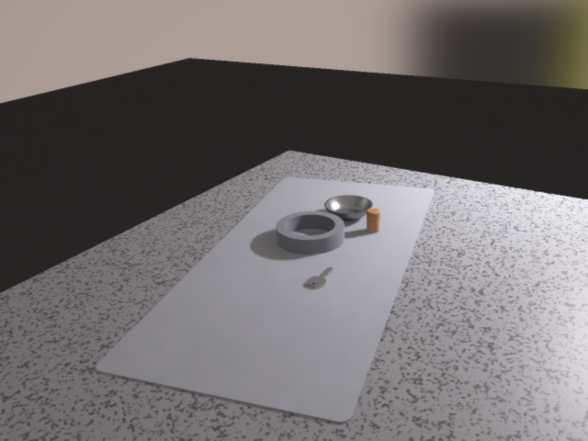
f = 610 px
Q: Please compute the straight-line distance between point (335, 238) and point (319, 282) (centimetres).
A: 11
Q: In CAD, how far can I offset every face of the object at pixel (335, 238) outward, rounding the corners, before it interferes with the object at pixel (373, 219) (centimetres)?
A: 4
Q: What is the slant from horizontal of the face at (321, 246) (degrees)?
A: 90
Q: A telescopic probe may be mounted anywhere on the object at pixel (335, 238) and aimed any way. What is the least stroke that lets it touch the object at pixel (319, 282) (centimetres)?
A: 5
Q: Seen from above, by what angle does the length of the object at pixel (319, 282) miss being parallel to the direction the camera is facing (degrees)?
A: 32
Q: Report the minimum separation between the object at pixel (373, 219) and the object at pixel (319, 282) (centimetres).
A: 13
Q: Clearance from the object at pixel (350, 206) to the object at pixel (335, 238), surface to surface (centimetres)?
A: 1
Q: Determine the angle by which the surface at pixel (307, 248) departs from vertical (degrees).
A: 0
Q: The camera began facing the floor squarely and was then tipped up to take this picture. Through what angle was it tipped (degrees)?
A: 66
